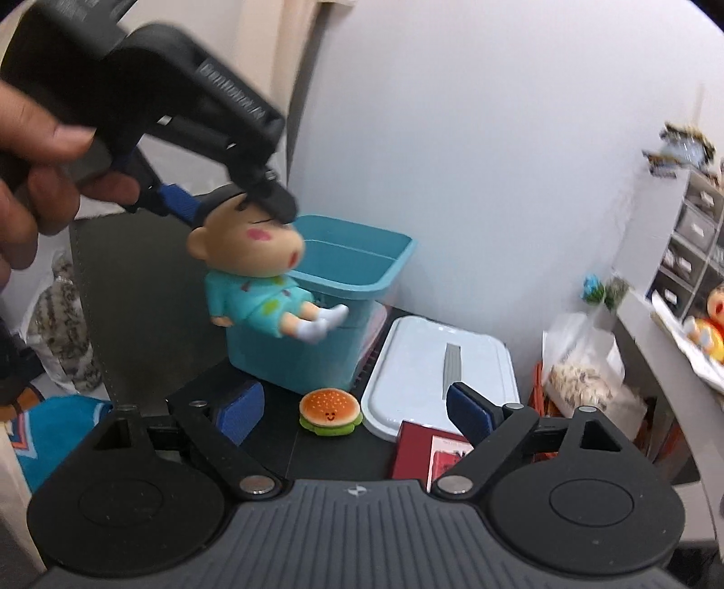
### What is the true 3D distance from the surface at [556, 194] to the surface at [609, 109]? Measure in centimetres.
16.6cm

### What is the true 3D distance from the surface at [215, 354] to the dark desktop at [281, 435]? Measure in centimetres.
14.3cm

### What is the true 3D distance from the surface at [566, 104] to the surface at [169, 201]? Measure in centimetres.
50.0cm

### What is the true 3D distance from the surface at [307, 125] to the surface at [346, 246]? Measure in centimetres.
22.7cm

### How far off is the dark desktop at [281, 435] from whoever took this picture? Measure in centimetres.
26.5cm

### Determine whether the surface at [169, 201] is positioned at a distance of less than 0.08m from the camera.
nope

